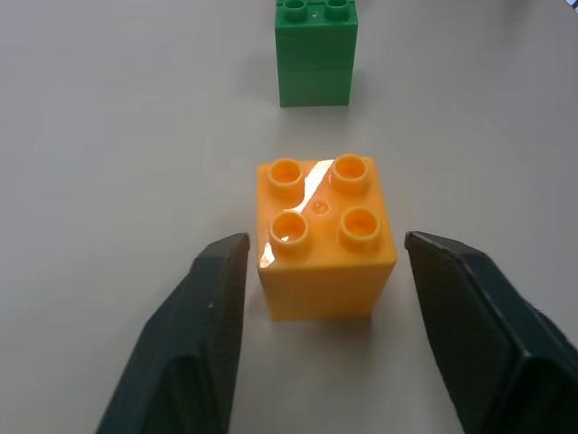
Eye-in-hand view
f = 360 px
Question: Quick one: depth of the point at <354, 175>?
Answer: 3.7 inches

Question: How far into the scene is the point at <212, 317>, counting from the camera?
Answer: 2.5 inches

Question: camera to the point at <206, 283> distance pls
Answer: 2.7 inches

